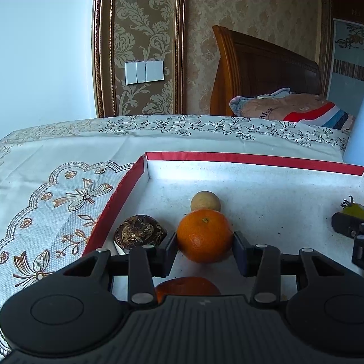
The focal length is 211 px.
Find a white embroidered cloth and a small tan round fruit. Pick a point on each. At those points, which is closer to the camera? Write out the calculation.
White embroidered cloth: at (52, 173), depth ≈ 25.6 cm
Small tan round fruit: at (205, 201), depth ≈ 18.6 cm
Comparison: 18.6 < 25.6
Closer: small tan round fruit
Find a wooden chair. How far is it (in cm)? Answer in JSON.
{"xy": [262, 75], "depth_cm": 115.8}
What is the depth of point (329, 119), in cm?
123.9
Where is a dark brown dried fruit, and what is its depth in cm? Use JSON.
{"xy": [139, 231], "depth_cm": 15.0}
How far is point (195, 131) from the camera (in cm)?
39.5
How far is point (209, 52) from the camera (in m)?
0.958
